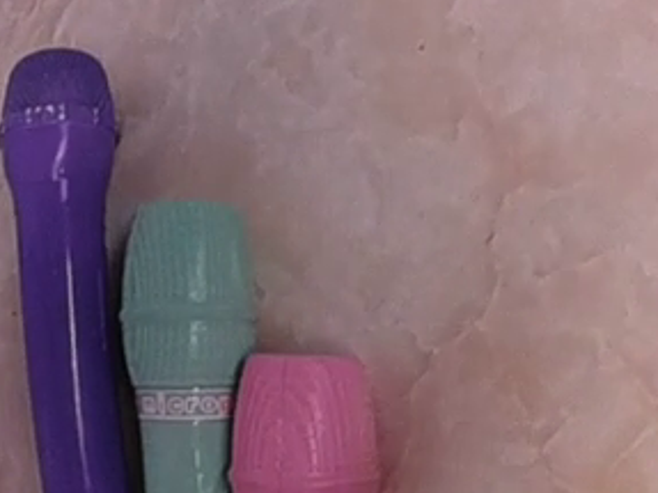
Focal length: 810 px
So how far away from us is pixel (475, 351) in this picture?
(1) 12.9 centimeters
(2) 24.9 centimeters
Answer: (2)
Give the depth of pixel (381, 404) relative to the camera.
(1) 25.9 centimeters
(2) 38.8 centimeters
(3) 17.2 centimeters
Answer: (1)
please estimate depth for pixel (358, 283)
(1) 26.9 centimeters
(2) 42.6 centimeters
Answer: (1)
